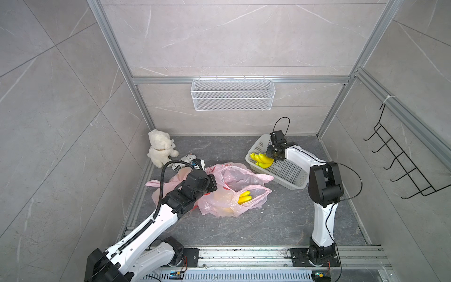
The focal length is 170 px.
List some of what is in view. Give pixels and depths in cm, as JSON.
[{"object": "black wire hook rack", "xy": [407, 170], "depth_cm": 65.9}, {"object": "aluminium base rail", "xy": [225, 264], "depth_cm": 74.2}, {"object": "white teddy bear", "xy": [161, 150], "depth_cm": 99.7}]
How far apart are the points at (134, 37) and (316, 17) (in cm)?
82.2
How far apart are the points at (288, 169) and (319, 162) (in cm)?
45.2
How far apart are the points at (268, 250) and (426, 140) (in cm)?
71.5
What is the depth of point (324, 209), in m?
0.577
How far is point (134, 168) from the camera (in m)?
1.016
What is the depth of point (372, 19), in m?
0.747
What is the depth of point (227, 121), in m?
1.179
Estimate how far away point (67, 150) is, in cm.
59.6
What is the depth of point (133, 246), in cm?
42.8
